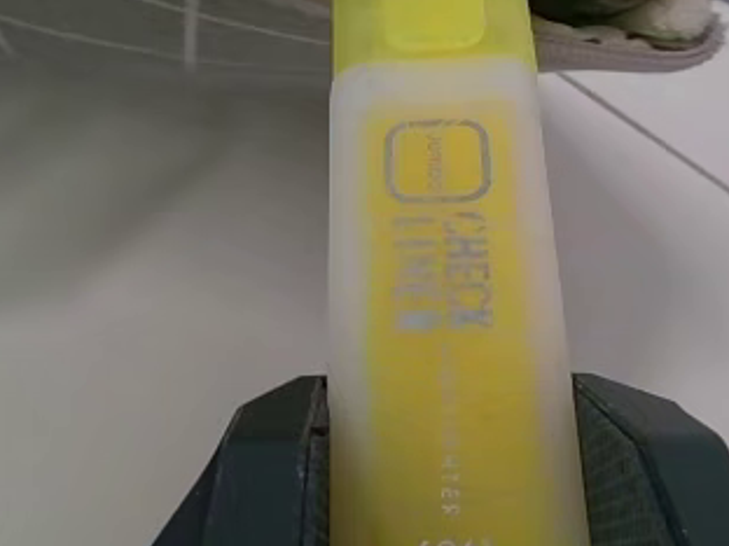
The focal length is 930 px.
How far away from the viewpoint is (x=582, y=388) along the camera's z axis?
8.8 centimetres

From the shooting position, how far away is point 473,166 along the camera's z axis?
0.329 feet

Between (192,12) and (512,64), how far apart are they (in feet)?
0.219

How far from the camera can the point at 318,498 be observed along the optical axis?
7.6 cm

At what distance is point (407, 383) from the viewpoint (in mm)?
88

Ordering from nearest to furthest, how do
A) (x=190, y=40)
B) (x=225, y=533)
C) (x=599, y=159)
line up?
(x=225, y=533) < (x=190, y=40) < (x=599, y=159)

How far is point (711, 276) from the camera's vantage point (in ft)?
0.760

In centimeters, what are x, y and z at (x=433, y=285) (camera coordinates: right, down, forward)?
(0.7, 0.1, 9.3)

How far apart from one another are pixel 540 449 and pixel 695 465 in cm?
1.7

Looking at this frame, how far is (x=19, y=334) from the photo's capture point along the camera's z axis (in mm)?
178

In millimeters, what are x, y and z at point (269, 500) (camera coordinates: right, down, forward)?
(-7, 17, 67)

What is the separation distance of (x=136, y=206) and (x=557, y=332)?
13.0cm

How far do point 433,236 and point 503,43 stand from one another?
0.028 metres

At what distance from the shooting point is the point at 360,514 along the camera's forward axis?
0.082m

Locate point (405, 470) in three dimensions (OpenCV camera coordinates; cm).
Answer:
(0.4, 1.8, 8.4)

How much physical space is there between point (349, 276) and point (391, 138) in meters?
0.017

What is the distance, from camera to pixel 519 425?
0.086m

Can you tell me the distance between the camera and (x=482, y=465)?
0.275 feet

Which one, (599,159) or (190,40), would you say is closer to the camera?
(190,40)

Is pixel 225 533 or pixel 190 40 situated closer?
pixel 225 533

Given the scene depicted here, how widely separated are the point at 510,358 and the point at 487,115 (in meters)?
0.029

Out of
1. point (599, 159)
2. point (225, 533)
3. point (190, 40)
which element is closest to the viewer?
point (225, 533)
